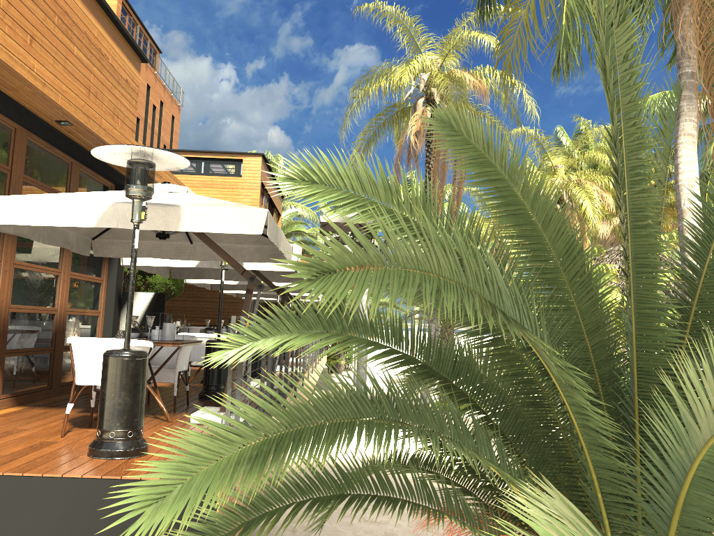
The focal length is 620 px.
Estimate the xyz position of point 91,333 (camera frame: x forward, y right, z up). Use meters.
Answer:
(8.30, -3.56, -1.03)

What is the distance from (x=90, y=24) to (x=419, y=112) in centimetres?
1319

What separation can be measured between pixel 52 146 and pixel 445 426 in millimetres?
5909

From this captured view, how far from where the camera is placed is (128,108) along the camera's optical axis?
8.90 meters

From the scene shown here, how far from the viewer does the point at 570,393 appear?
2.85 metres

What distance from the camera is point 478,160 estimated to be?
4.24m

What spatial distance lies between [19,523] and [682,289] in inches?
159

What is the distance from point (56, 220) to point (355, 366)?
23.5 metres

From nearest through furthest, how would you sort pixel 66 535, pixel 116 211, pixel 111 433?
pixel 66 535, pixel 111 433, pixel 116 211

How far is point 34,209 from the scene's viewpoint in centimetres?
499

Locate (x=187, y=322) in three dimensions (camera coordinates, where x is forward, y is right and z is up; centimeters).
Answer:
(2185, -600, -233)

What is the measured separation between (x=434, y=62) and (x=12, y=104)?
52.6 feet

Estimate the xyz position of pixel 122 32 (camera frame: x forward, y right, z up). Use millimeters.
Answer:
(8456, -3209, 3057)

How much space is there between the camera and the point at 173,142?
39888mm

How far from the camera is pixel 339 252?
2036 millimetres

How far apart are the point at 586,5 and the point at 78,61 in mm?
8010

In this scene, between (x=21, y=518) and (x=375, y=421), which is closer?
(x=375, y=421)

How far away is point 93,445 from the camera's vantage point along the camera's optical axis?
4.23 metres

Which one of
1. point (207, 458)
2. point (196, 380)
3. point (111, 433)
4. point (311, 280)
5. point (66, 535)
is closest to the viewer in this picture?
point (311, 280)

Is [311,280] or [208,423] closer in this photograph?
[311,280]

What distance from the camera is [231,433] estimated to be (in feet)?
8.34

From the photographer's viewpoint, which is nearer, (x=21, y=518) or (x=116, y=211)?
(x=21, y=518)

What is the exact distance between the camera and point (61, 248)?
24.0ft
